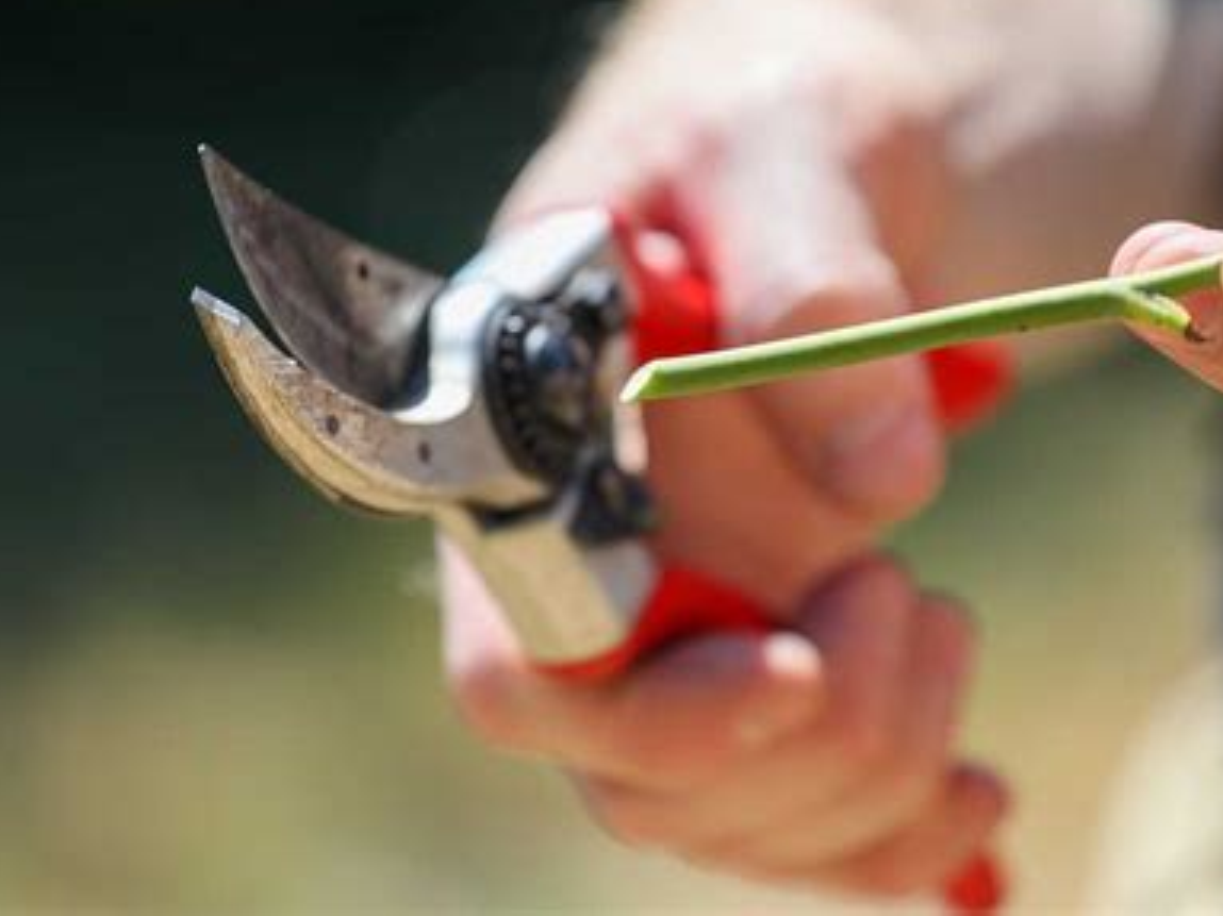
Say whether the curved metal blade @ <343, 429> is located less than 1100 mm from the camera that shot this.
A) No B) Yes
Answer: B)
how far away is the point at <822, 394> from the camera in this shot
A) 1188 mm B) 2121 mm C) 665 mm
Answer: C)
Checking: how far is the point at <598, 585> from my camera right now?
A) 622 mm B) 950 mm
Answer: A)
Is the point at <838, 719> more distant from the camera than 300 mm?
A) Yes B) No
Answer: A)
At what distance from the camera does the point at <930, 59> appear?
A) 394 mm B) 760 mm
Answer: B)
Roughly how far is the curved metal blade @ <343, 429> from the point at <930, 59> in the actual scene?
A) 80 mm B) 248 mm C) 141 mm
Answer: B)
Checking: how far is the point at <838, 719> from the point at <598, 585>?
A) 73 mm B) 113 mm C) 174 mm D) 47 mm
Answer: A)
